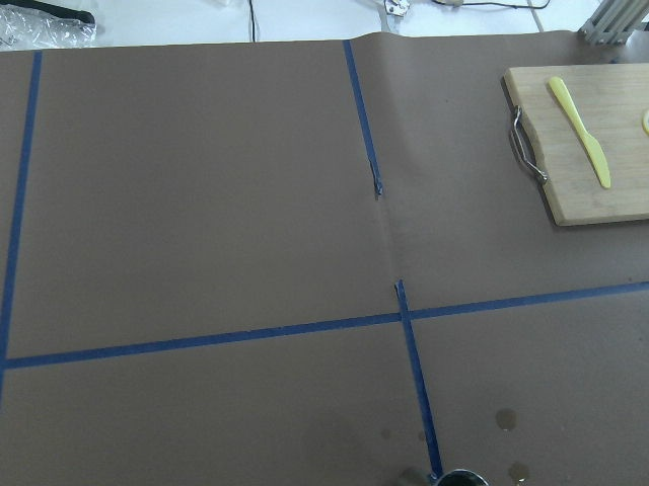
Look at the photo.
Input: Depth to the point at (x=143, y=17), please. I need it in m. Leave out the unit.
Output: 0.77
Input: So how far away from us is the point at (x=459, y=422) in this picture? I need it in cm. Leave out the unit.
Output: 47
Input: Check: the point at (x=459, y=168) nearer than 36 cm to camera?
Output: no
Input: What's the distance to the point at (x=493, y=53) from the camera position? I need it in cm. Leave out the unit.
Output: 68
